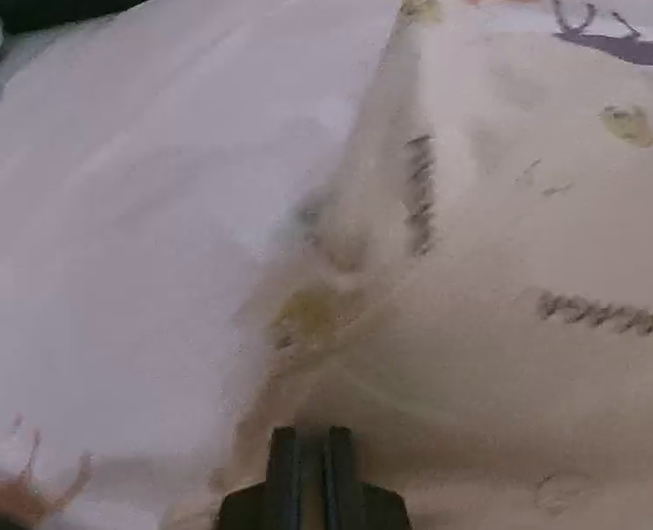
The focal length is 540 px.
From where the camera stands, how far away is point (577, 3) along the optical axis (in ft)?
0.87

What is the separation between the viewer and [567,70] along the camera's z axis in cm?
19.1

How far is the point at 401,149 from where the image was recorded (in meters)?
0.15

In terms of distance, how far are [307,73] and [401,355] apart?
0.540ft

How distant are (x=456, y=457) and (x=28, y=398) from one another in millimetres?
125

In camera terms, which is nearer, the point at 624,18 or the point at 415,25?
the point at 415,25

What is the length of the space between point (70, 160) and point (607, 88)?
23.4cm

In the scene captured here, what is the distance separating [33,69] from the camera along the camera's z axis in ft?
1.17

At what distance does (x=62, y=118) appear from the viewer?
270 millimetres

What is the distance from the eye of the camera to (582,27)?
0.800 feet

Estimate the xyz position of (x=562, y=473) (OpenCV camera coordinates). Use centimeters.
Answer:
(5.1, 4.4, 10.3)

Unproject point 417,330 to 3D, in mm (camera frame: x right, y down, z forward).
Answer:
(22, 15, 127)

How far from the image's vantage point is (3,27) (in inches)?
16.41

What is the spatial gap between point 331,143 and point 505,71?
0.07 m

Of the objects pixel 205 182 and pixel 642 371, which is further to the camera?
pixel 205 182

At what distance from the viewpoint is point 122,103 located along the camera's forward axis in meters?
0.26

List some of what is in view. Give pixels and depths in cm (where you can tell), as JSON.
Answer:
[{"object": "small peach garment", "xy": [617, 298]}, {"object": "pink bedsheet", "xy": [133, 229], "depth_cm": 18.8}]
